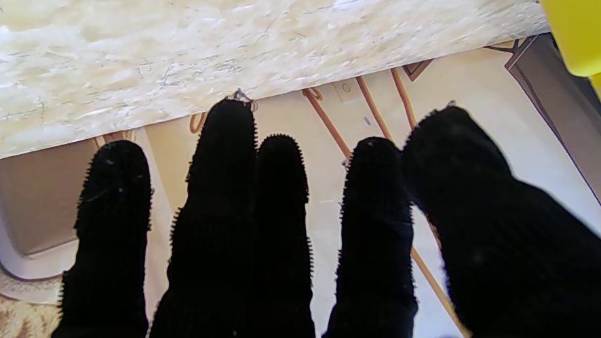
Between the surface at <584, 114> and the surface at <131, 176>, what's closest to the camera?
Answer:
the surface at <131, 176>
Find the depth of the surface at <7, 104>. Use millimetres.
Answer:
227 mm
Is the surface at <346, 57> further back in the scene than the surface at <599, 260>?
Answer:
yes
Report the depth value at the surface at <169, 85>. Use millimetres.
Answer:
300 mm
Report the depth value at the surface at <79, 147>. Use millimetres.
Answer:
338 mm
